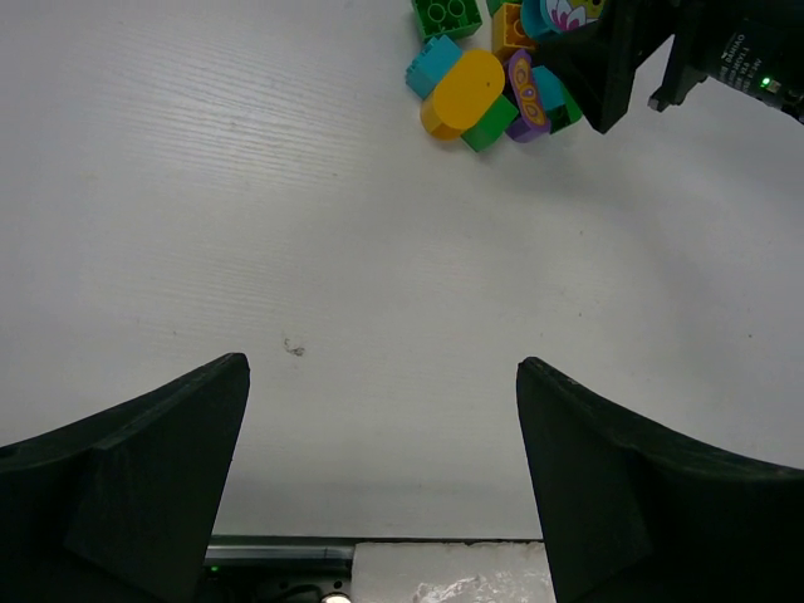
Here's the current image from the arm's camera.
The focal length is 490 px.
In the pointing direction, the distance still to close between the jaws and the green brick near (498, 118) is 24.6 cm.
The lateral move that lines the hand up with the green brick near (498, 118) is 7.6 cm right.
